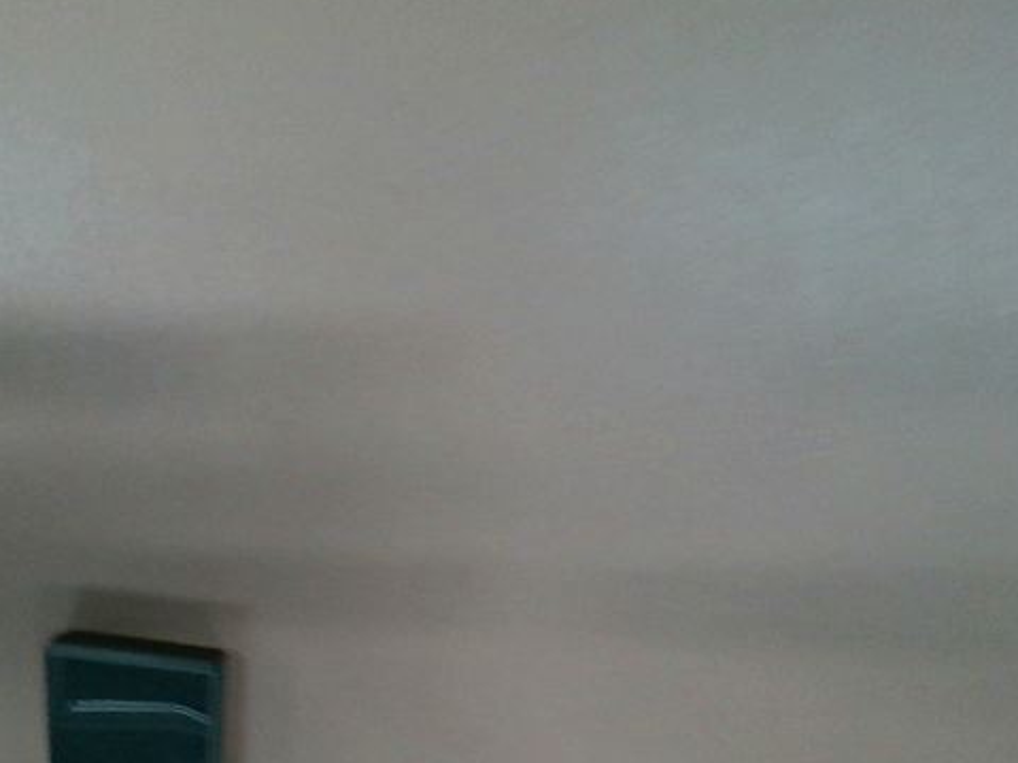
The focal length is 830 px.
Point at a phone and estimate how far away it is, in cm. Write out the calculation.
Pixel: (137, 736)
Opposite edges: (47, 732), (221, 737)
Size in pixels = sqrt((221 - 47)^2 + (737 - 732)^2) = 174 px
Physical size: about 7.3 cm
Distance = focal length * physical size / size in pixels = 830 * 7.3 / 174 = 34.8 cm
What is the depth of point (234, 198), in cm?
29.4
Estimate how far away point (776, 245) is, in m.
0.277
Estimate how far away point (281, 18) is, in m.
0.276
